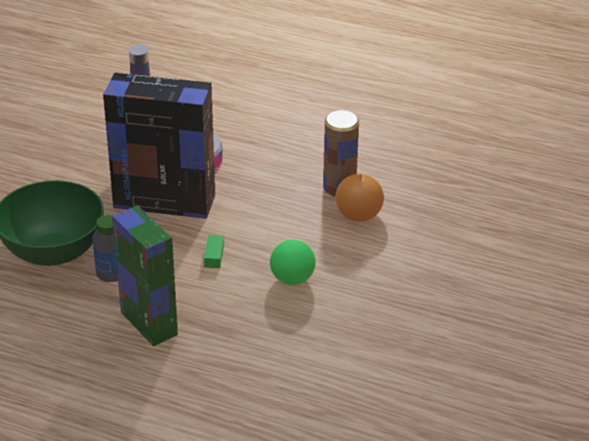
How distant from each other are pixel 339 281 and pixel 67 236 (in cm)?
41.9

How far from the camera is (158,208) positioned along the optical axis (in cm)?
217.3

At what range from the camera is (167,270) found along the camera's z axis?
188.4cm

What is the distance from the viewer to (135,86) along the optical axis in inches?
81.68

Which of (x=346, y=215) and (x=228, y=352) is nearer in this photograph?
(x=228, y=352)

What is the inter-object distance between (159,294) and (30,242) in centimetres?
31.2

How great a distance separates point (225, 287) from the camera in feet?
6.714

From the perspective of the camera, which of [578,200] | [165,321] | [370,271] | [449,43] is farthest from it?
[449,43]

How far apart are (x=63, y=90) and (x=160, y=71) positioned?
0.580 feet

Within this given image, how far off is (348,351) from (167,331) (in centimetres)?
25.0

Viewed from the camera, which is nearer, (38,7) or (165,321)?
(165,321)

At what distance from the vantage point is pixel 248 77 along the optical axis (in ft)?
8.159

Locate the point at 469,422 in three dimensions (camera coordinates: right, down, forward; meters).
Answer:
(0.229, 0.264, 1.840)

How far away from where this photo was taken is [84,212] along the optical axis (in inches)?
83.91

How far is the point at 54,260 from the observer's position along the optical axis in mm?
2032

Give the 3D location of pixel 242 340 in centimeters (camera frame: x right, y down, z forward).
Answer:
(-7.2, 16.7, 195.8)

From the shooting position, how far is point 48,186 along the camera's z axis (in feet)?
6.995
